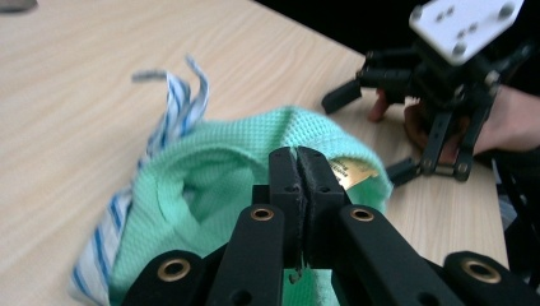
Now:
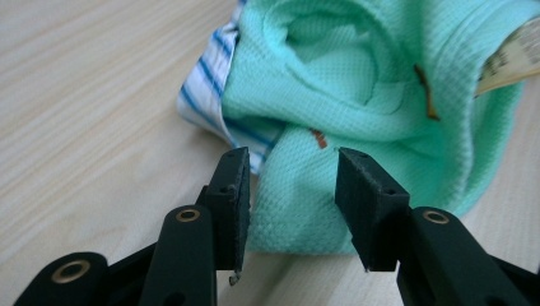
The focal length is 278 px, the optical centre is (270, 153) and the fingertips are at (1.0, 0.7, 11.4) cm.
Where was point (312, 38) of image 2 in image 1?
[209, 185]
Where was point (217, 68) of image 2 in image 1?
[107, 244]
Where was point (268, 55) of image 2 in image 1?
[157, 221]
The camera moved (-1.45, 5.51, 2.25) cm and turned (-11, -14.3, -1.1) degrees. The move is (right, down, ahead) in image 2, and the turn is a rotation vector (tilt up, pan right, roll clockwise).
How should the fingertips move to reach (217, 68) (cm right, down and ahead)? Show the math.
Same point in image 1: (107, 244)
Lens distortion: small
With the camera's turn undone = (107, 244) rotated by (11, 14.3, 1.1) degrees = (193, 179)
Shift in y = 179 - 68 = 111 px
Pixels from centre = 179 - 153 = 26 px
Depth = (focal length × move down - pixels from centre × move ahead) / shift = (278 × 5.51 - 26 × 2.25) / 111 = (1531.78 - 58.5) / 111 = 1473.28 / 111 = 13.3 cm
Right of the camera = (x - centre x) × depth / focal length = (217 - 270) × 13.3 / 278 = -2.5 cm
Down from the camera = (y - centre y) × depth / focal length = (68 - 153) × 13.3 / 278 = -4.1 cm
From the fingertips = (right, down, depth) - fingertips = (-2.5, -4.1, 13.3) - (1.0, 0.7, 11.4) = (-3.5, -4.8, 1.9) cm
Between the fingers? no
